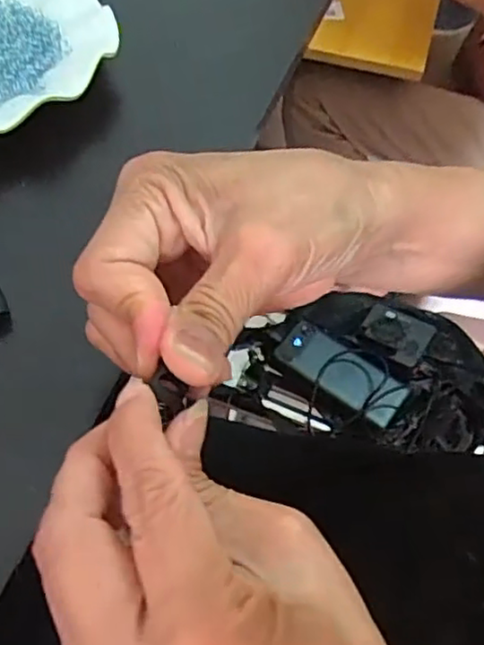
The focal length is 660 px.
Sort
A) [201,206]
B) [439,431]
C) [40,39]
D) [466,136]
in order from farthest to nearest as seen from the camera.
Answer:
[466,136], [439,431], [40,39], [201,206]

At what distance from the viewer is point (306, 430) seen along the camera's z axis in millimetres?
740

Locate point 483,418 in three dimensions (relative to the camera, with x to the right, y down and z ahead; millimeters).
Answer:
(260, 106, 748)

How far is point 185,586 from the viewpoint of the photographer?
0.144 metres

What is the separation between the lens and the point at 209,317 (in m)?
0.206

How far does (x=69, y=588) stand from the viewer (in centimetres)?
15.3

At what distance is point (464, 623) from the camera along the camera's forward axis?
22.2 cm

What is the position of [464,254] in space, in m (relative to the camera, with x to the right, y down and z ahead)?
(0.100, -0.030, 0.312)

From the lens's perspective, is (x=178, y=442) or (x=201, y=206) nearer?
(x=178, y=442)

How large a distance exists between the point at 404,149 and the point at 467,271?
0.637 meters

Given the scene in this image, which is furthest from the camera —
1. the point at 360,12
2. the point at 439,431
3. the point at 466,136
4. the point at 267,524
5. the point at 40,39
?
the point at 360,12

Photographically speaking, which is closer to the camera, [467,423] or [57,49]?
[57,49]

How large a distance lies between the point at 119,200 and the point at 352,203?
3.13 inches

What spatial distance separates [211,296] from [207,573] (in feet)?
0.288

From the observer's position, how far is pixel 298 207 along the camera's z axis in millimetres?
215

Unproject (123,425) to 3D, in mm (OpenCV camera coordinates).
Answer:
(-33, 28, 177)

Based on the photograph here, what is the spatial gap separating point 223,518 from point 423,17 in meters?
1.040

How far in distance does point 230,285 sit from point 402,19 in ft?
3.211

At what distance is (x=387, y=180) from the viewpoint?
0.819ft

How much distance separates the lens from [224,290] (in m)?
0.206

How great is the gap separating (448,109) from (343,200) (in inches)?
29.31

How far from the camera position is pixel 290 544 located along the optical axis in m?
0.176

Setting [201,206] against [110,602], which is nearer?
[110,602]
